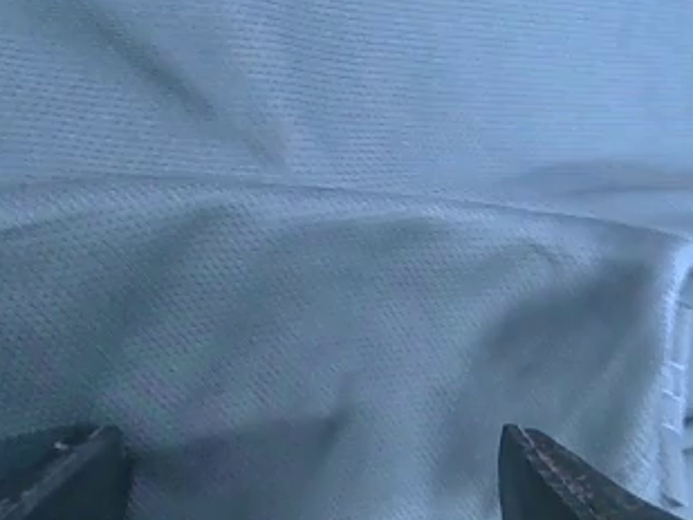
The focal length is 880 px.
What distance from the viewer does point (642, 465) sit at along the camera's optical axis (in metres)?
0.192

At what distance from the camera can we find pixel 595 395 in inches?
7.51

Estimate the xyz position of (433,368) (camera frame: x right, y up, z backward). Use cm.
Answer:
(1.8, -2.2, -17.7)

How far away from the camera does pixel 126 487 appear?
14.7 centimetres

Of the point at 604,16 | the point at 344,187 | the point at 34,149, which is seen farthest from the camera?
the point at 604,16

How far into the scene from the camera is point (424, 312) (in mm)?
176

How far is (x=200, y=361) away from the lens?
15.6cm

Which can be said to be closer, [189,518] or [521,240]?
[189,518]

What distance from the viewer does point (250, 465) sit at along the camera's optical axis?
0.161 meters

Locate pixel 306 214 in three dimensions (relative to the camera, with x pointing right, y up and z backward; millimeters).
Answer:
(-7, 8, -162)

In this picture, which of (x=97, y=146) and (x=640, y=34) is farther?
(x=640, y=34)

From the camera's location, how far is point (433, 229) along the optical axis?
0.175 m

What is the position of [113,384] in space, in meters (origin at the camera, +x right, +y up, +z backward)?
(-0.040, -0.022, -0.150)

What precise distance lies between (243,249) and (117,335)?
0.026 meters

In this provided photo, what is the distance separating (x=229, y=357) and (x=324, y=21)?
2.44 inches

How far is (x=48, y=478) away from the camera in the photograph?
0.114m

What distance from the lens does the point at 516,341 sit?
0.607 ft

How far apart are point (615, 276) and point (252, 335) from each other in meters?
0.083

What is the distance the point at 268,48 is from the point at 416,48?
3.1 centimetres

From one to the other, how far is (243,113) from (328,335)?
44 millimetres

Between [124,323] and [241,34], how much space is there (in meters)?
0.052

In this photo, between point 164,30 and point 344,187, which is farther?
point 344,187

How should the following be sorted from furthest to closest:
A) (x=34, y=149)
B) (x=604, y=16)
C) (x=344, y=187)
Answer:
(x=604, y=16) > (x=344, y=187) > (x=34, y=149)
